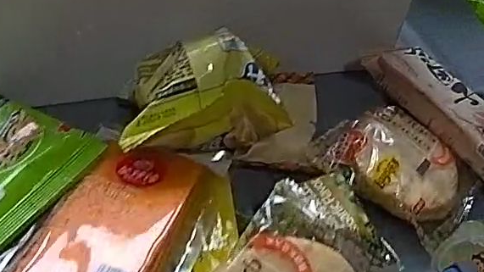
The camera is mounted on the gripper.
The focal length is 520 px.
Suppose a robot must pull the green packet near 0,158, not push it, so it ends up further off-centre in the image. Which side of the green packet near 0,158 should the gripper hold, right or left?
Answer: left
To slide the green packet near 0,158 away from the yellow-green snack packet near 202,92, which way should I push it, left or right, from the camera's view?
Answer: left
